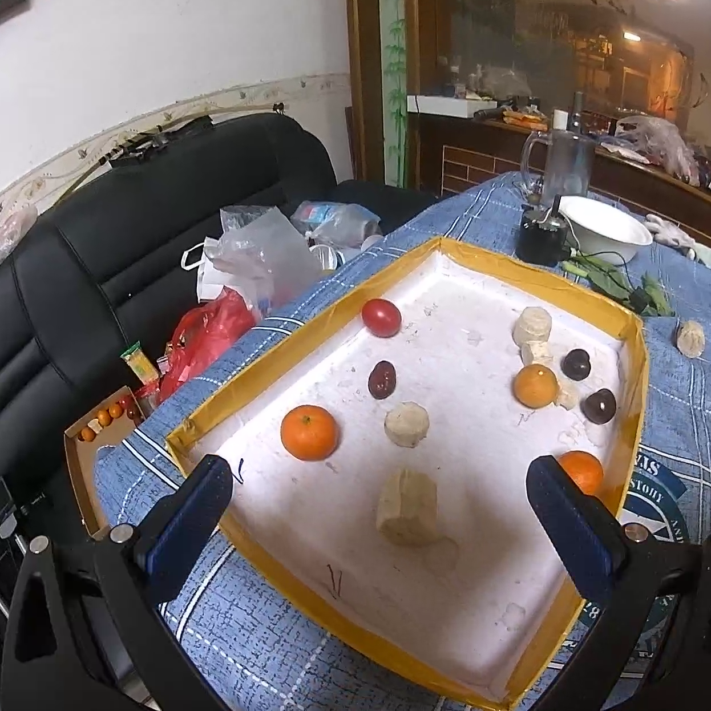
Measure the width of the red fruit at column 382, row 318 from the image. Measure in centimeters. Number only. 3.0
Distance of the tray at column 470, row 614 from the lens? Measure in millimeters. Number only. 138
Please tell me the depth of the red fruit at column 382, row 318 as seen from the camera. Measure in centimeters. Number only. 26.5
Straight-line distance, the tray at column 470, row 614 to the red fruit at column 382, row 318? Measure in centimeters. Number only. 20.8
